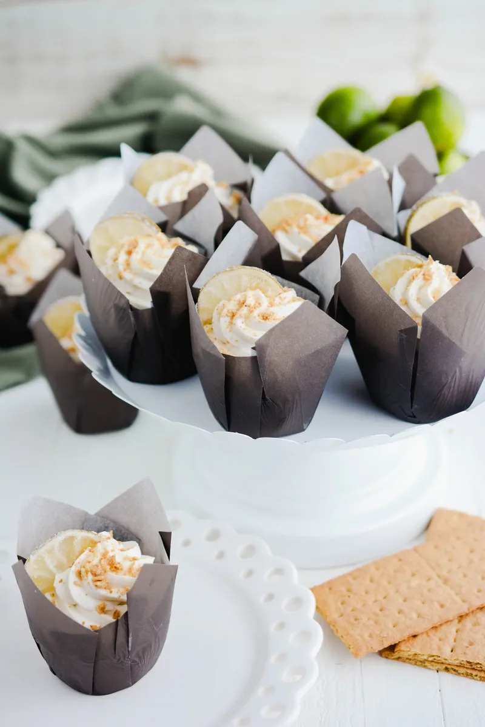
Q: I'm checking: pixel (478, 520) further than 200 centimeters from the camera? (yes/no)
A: no
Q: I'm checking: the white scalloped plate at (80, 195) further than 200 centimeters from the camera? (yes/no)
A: no
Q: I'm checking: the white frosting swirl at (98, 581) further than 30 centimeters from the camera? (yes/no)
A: yes
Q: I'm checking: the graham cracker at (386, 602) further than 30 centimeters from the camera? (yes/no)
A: yes
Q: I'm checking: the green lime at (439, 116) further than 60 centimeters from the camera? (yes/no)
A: yes
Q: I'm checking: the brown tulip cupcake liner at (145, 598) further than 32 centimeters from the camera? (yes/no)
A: yes
